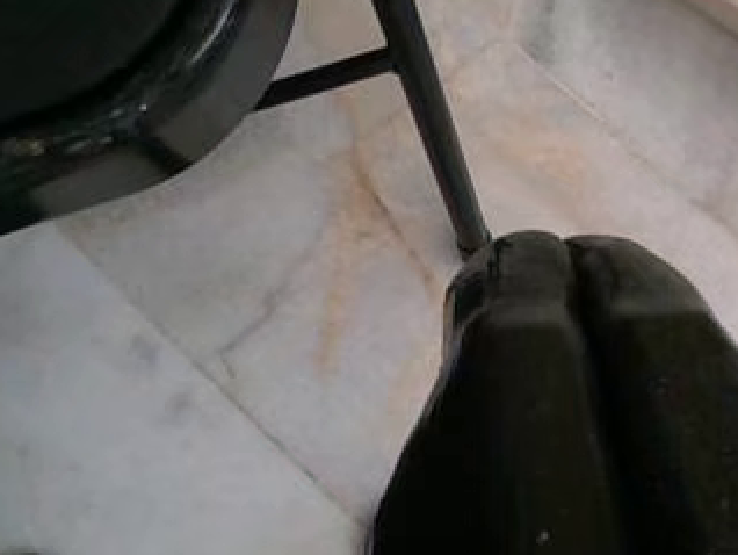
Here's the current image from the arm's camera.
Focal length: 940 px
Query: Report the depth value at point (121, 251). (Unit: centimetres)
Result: 67.2 centimetres
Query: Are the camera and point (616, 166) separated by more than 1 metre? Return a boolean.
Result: False
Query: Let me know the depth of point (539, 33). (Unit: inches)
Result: 25.1 inches
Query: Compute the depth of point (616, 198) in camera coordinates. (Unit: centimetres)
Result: 61.8 centimetres
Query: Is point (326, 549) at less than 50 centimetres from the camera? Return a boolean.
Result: False
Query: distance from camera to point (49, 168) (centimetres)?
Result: 23.8 centimetres
